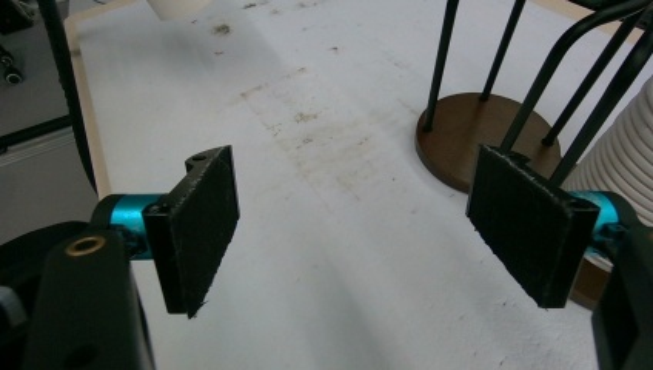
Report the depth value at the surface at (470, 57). 35 cm.
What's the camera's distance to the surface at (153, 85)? 36 cm.
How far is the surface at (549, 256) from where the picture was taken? 8 cm.
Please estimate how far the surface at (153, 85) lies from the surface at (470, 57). 34 cm.
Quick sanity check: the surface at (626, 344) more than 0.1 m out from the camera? No.
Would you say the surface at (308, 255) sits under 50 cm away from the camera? Yes.
